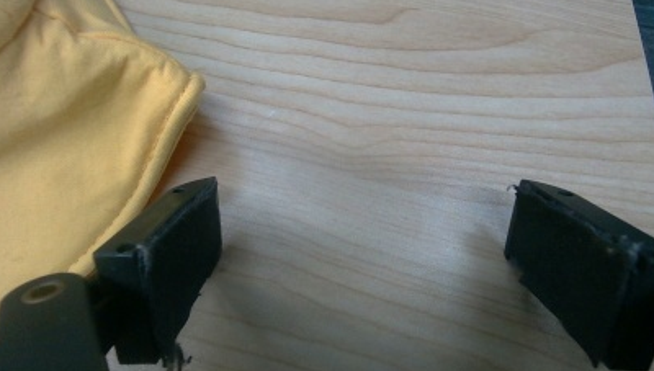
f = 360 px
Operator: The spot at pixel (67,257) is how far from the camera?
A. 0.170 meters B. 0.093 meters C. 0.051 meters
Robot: B. 0.093 meters
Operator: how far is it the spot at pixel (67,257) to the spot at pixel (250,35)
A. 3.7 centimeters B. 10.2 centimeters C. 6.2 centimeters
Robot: B. 10.2 centimeters
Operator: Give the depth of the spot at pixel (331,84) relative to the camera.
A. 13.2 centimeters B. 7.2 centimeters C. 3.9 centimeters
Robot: A. 13.2 centimeters
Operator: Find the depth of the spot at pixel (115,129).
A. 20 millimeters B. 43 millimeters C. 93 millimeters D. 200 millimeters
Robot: C. 93 millimeters
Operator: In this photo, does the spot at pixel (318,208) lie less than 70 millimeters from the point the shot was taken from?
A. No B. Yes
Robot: A. No
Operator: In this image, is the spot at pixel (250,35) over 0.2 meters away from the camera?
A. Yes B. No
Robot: B. No
